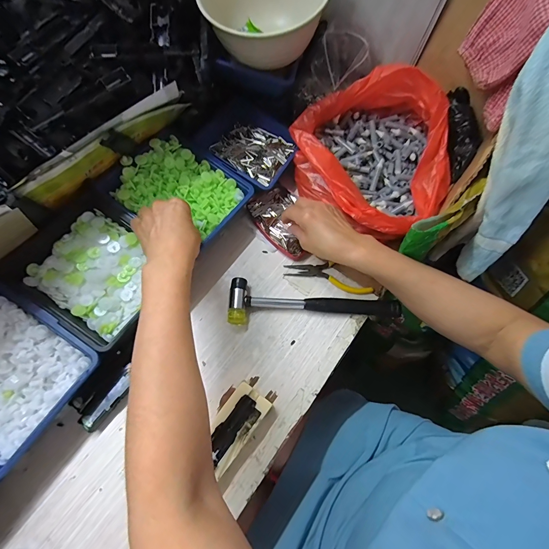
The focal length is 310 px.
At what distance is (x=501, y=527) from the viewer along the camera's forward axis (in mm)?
212

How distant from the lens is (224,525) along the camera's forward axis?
0.196 m

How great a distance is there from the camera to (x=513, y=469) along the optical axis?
0.767 ft

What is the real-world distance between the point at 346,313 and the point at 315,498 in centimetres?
26.2

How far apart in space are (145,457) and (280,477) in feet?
1.064

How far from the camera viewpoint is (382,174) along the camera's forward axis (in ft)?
1.619

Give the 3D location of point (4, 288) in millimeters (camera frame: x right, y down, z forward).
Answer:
(-314, 16, 357)

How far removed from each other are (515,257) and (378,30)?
0.399 metres

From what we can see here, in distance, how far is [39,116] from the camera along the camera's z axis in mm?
338

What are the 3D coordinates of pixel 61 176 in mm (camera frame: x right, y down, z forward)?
(-242, -112, 349)

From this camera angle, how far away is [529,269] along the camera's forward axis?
17.87 inches

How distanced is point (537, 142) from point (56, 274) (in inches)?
21.85

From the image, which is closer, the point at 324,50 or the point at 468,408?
the point at 324,50

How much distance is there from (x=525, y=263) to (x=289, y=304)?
361 mm

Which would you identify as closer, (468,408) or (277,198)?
(277,198)

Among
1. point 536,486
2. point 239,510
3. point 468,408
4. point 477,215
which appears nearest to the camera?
point 536,486

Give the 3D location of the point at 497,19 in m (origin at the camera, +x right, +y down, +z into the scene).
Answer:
(0.259, -0.296, 0.356)

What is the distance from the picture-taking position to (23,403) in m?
0.336

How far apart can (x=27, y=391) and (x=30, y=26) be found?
401 millimetres

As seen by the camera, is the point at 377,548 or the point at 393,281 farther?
the point at 393,281

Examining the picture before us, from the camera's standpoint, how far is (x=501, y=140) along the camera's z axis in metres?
0.328

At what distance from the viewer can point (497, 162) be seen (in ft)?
1.102

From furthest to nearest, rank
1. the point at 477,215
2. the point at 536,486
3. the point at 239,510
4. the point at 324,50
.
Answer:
1. the point at 324,50
2. the point at 477,215
3. the point at 239,510
4. the point at 536,486
